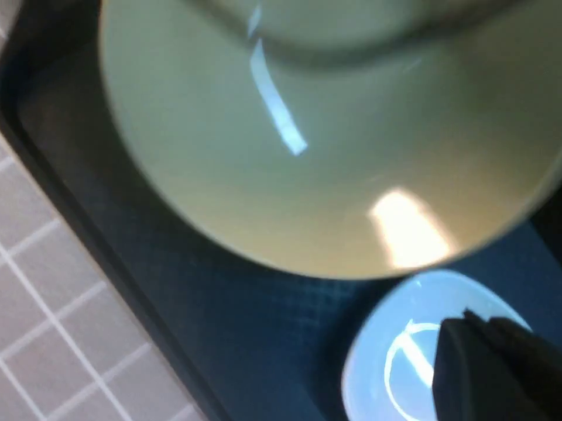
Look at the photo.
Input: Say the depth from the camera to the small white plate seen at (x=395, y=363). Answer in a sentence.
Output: The camera sees the small white plate seen at (x=395, y=363) at a depth of 35.6cm.
